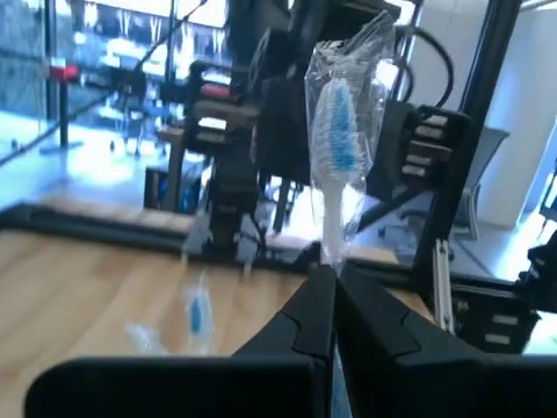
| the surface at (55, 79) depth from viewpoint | 4.198 m |
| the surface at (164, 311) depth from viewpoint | 0.509 m |
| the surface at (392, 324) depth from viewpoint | 0.067 m |
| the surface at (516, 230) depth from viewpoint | 4.210 m |
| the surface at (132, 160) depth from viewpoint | 4.287 m |
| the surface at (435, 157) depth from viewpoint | 0.275 m |
